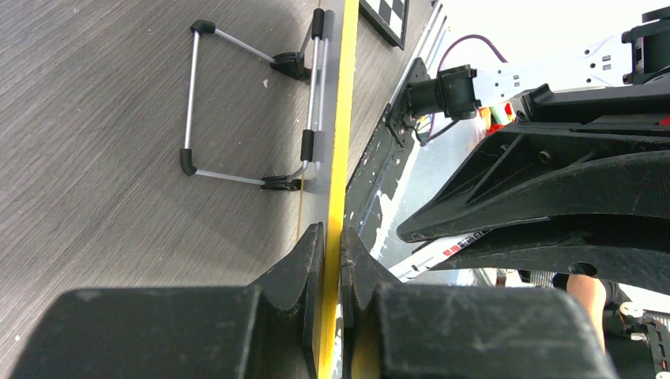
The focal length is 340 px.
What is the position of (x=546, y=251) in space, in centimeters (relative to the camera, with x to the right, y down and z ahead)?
(9.0, 2.5, 14.4)

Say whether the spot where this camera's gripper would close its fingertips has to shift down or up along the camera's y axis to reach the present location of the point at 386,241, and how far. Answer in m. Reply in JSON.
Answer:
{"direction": "down", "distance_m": 0.068}

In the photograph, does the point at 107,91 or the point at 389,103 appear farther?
the point at 389,103

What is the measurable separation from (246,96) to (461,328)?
38.4 centimetres

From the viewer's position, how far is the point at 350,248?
0.365ft

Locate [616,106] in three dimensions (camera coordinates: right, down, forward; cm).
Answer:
(11.3, -3.4, 13.6)

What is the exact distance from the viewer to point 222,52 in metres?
0.36

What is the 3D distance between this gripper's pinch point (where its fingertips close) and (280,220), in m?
0.27

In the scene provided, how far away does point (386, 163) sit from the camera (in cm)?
59.7

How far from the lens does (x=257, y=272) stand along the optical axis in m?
0.38

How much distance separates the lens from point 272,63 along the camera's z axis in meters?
0.40

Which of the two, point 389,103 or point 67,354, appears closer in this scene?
point 67,354

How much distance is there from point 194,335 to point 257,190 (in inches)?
14.37

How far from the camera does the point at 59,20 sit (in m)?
0.26

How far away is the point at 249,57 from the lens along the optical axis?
15.09 inches

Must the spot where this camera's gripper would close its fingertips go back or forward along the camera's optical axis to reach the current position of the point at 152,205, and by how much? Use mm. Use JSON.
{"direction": "forward", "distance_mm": 153}

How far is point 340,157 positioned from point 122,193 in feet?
0.77

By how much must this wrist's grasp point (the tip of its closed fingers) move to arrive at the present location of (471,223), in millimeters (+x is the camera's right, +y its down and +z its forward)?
(65, -4, 6)

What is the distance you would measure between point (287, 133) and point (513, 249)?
0.32m

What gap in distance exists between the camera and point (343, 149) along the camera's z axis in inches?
5.41

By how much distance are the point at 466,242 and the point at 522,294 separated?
14.0cm

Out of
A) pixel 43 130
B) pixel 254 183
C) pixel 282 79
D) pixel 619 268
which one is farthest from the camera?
pixel 282 79

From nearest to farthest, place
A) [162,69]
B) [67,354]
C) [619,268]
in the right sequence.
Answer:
[67,354] → [619,268] → [162,69]

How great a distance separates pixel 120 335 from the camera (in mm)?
31

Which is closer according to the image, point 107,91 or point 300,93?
point 107,91

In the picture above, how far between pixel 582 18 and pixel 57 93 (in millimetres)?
911

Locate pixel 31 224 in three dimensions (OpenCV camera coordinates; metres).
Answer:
(-0.216, 0.024, 0.241)
